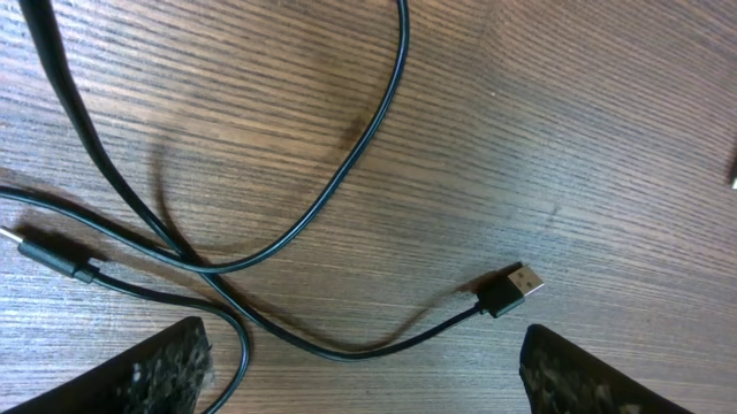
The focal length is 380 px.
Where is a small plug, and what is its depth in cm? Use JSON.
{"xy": [502, 293], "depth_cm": 16.9}
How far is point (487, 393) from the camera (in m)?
0.200
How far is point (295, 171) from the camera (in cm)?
13.2
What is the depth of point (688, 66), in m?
0.169
